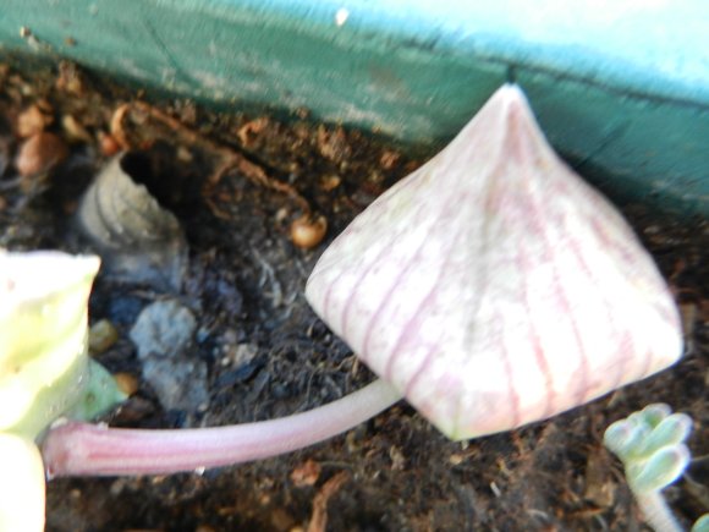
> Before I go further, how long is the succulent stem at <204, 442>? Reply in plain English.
In real life, the succulent stem at <204, 442> is about 5.5 cm long.
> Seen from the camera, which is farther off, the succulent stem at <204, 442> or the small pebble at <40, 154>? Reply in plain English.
From the camera's viewpoint, the farther of the succulent stem at <204, 442> and the small pebble at <40, 154> is the small pebble.
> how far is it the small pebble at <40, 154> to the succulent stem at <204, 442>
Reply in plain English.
The estimated distance from the succulent stem at <204, 442> to the small pebble at <40, 154> is 7.4 cm.
